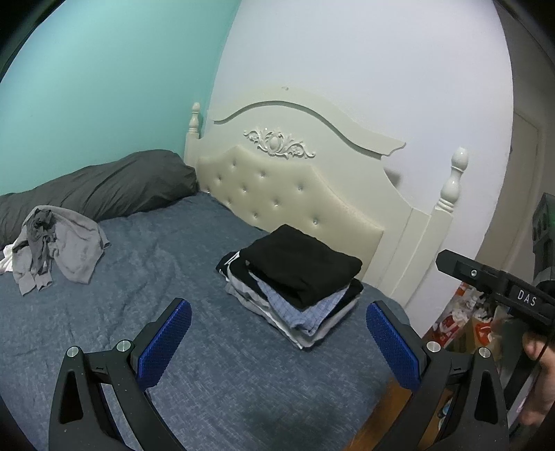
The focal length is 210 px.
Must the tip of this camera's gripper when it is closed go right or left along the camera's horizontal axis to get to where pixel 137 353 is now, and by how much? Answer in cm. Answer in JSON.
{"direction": "left", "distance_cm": 5.6}

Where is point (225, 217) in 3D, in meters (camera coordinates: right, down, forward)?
(-0.265, -0.089, 1.028)

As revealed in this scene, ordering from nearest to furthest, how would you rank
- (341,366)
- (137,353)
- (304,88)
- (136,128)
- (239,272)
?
(137,353)
(341,366)
(239,272)
(304,88)
(136,128)

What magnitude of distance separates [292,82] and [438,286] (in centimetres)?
108.6

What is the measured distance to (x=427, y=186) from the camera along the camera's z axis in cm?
61.0

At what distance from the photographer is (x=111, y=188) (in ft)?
2.473

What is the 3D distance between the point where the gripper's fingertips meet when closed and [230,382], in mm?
378

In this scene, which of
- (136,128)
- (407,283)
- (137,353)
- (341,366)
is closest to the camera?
(137,353)

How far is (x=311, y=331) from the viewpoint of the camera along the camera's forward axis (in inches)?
15.72

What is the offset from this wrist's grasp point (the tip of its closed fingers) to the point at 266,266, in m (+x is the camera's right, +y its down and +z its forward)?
(-0.028, 0.032, 0.326)

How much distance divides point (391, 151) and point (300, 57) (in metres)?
0.655

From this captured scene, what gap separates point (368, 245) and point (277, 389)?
54.3 centimetres

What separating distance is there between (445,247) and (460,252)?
6.9 centimetres

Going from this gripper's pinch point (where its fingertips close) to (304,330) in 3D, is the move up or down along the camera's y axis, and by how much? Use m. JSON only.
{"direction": "down", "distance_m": 0.156}

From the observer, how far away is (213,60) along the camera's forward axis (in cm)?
104.0

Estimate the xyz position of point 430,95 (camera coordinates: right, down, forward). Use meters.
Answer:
(0.538, -0.500, 0.491)

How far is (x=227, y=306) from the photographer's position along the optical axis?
572mm

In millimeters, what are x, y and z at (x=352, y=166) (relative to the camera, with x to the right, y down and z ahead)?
(252, -238, 680)

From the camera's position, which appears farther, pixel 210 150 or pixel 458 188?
pixel 210 150

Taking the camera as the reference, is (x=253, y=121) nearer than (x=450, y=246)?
No

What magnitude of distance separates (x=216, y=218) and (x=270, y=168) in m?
0.353

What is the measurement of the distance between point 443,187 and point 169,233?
40.92 inches

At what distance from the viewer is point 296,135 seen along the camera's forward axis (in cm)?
77.6

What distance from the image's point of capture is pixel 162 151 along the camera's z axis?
3.364 feet

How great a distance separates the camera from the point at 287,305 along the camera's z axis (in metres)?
0.427

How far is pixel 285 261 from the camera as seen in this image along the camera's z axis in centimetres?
46.7

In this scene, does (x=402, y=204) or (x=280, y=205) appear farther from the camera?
(x=280, y=205)
